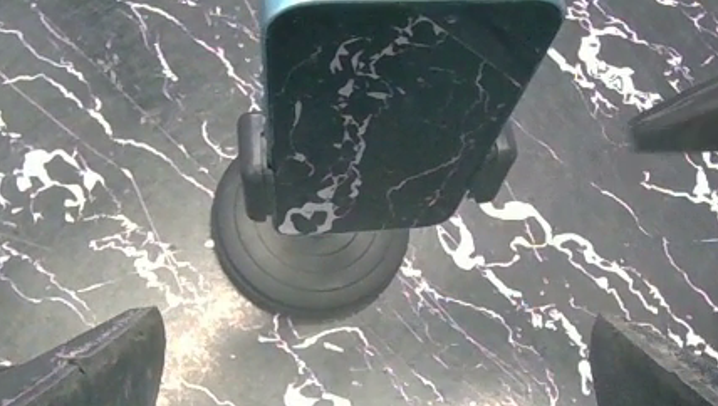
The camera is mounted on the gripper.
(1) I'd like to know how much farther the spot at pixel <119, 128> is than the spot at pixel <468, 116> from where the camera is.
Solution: 21.2 centimetres
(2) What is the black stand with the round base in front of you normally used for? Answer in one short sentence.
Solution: It is normally used to hold up a phone or similar device.
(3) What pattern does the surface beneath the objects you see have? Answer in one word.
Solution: Marble
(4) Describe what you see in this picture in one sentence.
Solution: A black stand with a round base holds a device with a dark, glossy face that shows white veins, on a dark surface with white marble veining.
